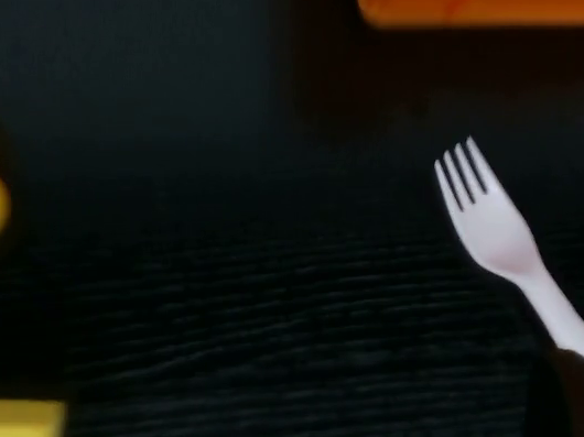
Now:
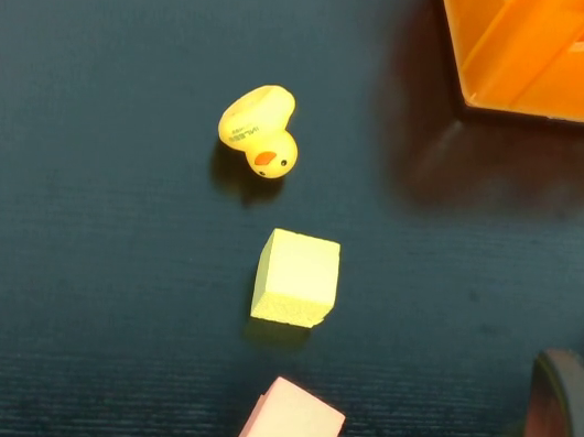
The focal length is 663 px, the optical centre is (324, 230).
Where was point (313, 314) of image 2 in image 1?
out of view
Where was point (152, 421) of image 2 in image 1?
out of view
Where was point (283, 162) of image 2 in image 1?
out of view
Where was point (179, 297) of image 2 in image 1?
out of view
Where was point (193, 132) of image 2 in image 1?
out of view
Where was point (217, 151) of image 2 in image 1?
out of view
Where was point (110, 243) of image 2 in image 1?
out of view
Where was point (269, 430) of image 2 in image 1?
out of view
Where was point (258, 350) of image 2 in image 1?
out of view
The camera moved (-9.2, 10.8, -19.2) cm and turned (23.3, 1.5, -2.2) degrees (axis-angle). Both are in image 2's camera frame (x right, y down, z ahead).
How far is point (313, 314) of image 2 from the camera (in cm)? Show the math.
In image 1: out of view, so can't triangulate
Depth ≈ 34.5 cm
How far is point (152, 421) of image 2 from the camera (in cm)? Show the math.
In image 1: out of view, so can't triangulate
Depth ≈ 31.6 cm
